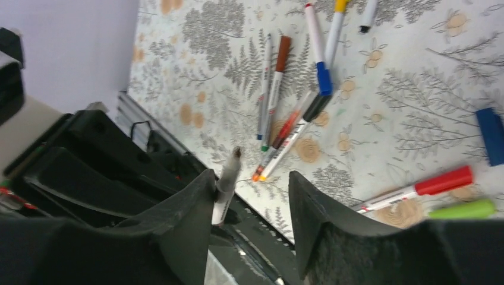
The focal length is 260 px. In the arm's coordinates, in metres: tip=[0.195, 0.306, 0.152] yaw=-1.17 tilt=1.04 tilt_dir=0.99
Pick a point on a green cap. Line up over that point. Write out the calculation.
Green cap: pixel (478, 209)
Where the gripper would land: (252, 175)
Gap right in the picture ≈ 0.096 m
Gap up in the picture ≈ -0.033 m
Picture right, in the arm's axes = (cos(yaw), sin(yaw)) = (cos(-1.17), sin(-1.17)) = (0.390, -0.921)
Picture up, in the arm's axes = (-sin(yaw), cos(yaw)) = (0.921, 0.390)
Move = gap right × picture right + gap up × picture up = 0.096 × (0.390, -0.921) + (-0.033) × (0.921, 0.390) = (0.007, -0.101) m
Target = tip + move = (0.195, 0.306) + (0.007, -0.101) = (0.202, 0.205) m
Length of the move = √(0.007² + (-0.101)²) = 0.101 m
Lined up before moving (within 0.02 m)? 0.101 ≥ 0.02, so no
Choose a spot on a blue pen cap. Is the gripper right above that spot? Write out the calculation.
Blue pen cap: pixel (323, 72)
Where the gripper would land: (252, 175)
Gap right in the picture ≈ -0.028 m, after correcting for the viewing angle (in raw pixels, the point is right of the landing spot)
Gap up in the picture ≈ 0.081 m
Picture right, in the arm's axes = (cos(yaw), sin(yaw)) = (cos(-1.17), sin(-1.17)) = (0.390, -0.921)
Picture up, in the arm's axes = (-sin(yaw), cos(yaw)) = (0.921, 0.390)
Move = gap right × picture right + gap up × picture up = -0.028 × (0.390, -0.921) + 0.081 × (0.921, 0.390) = (0.064, 0.057) m
Target = tip + move = (0.195, 0.306) + (0.064, 0.057) = (0.259, 0.363) m
Length of the move = √(0.064² + 0.057²) = 0.086 m
Lined up (within 0.02 m)? 0.086 ≥ 0.02, so no
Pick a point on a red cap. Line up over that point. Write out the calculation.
Red cap: pixel (456, 179)
Where the gripper would land: (252, 175)
Gap right in the picture ≈ 0.081 m
Gap up in the picture ≈ -0.013 m
Picture right, in the arm's axes = (cos(yaw), sin(yaw)) = (cos(-1.17), sin(-1.17)) = (0.390, -0.921)
Picture up, in the arm's axes = (-sin(yaw), cos(yaw)) = (0.921, 0.390)
Move = gap right × picture right + gap up × picture up = 0.081 × (0.390, -0.921) + (-0.013) × (0.921, 0.390) = (0.020, -0.080) m
Target = tip + move = (0.195, 0.306) + (0.020, -0.080) = (0.215, 0.226) m
Length of the move = √(0.020² + (-0.080)²) = 0.082 m
Lined up before moving (within 0.02 m)? 0.082 ≥ 0.02, so no
